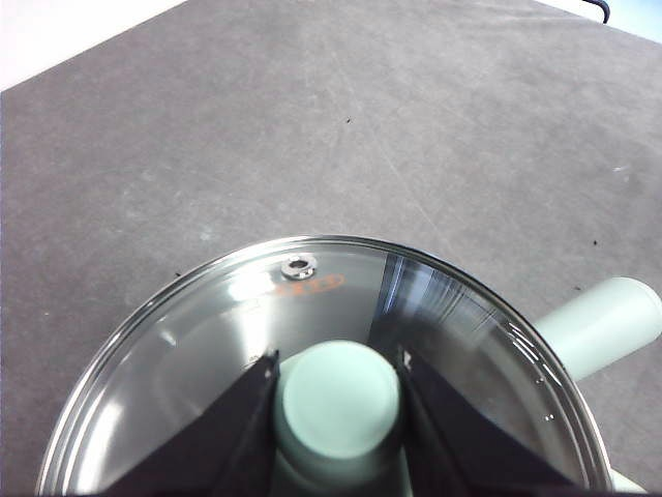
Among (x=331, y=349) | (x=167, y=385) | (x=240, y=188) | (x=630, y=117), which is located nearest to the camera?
(x=331, y=349)

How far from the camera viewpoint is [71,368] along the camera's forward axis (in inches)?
11.50

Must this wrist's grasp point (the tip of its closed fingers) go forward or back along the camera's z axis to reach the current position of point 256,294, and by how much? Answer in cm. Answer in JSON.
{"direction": "forward", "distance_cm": 4.2}

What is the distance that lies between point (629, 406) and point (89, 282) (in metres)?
0.37

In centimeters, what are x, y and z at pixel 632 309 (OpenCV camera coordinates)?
(12.6, 2.6, 20.3)

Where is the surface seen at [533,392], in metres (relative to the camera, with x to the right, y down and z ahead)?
(0.063, 0.046, 0.152)

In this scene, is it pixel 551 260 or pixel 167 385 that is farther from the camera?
pixel 551 260

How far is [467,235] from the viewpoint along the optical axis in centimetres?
37.8

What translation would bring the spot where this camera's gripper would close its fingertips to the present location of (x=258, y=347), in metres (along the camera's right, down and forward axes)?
(-0.028, 0.003, 0.033)

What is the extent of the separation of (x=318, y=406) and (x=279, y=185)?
0.31m

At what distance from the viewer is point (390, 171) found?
0.42 meters

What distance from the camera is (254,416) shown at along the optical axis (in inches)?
3.57

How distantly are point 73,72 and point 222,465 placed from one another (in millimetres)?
516

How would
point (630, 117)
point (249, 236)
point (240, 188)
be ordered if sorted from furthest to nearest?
point (630, 117), point (240, 188), point (249, 236)

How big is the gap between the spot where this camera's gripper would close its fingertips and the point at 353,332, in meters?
0.04

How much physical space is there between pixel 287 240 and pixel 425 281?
0.177ft

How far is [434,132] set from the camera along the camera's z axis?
0.45m

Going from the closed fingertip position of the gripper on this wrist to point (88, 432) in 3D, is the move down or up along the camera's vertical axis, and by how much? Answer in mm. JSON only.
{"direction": "down", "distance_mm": 24}

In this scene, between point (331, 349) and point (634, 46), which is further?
point (634, 46)

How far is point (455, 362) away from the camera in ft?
0.53

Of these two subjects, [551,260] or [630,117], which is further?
[630,117]

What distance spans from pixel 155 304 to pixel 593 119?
0.48 m

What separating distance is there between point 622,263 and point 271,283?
12.44 inches

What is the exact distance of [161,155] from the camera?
16.20 inches

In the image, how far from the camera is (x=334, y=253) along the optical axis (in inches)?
6.96

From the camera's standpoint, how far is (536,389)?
15.2 centimetres

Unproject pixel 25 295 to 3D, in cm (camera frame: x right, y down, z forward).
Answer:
(-21.3, 3.2, 32.1)
